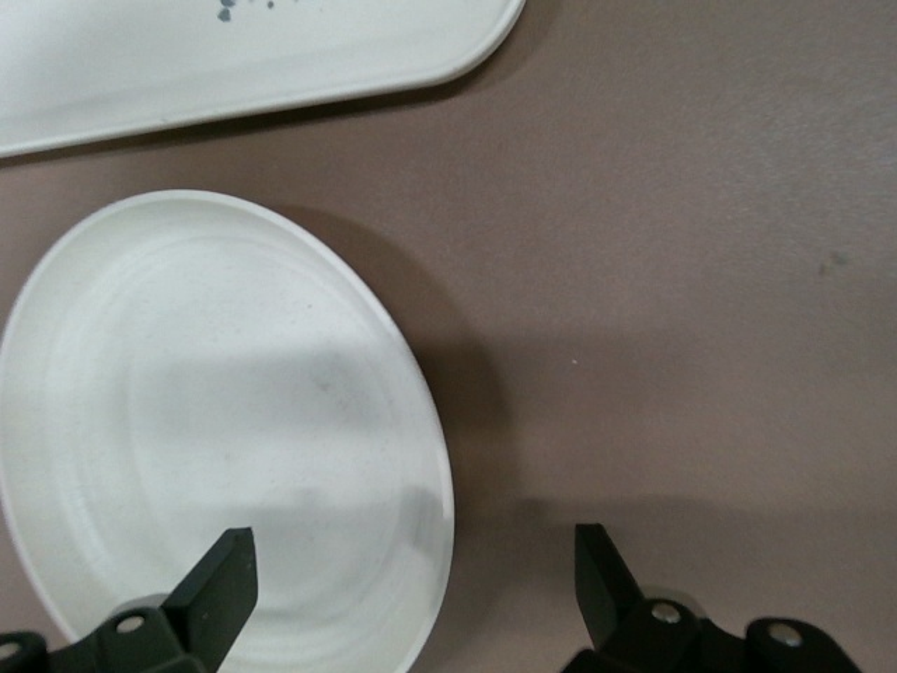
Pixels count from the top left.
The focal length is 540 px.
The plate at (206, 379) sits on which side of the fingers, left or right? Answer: left
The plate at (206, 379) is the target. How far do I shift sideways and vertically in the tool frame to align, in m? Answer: left 0.080; up 0.040
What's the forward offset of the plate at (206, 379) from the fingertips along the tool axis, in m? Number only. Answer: 0.042
